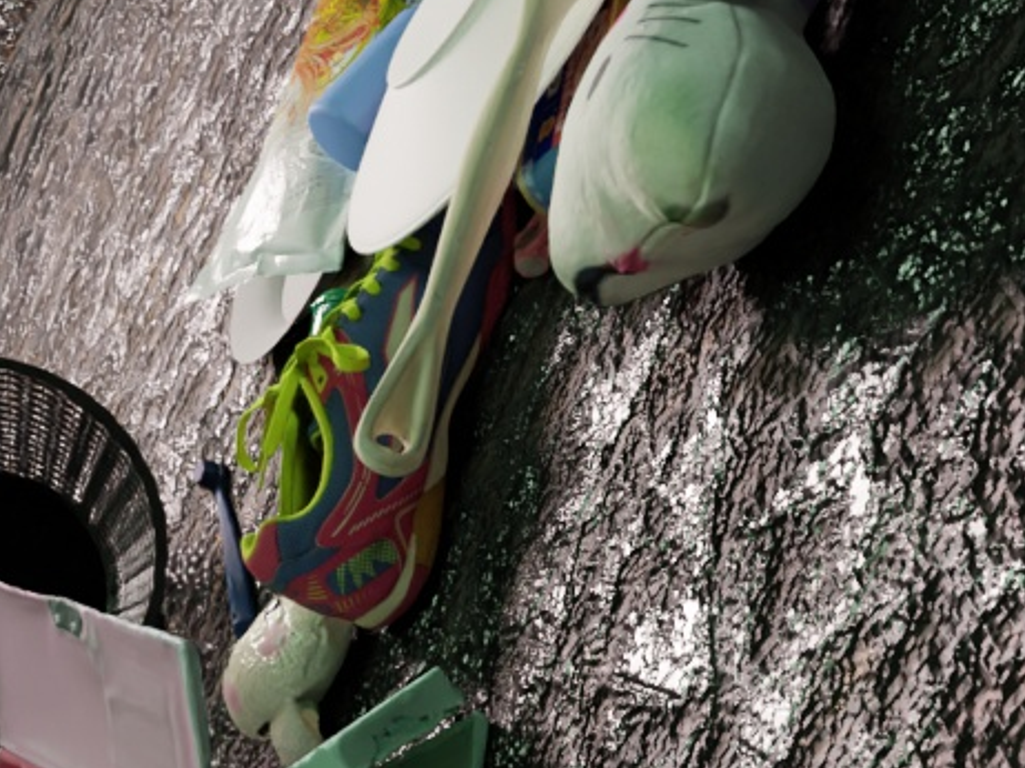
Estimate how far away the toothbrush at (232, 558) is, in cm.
113.9
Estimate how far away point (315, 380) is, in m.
1.005
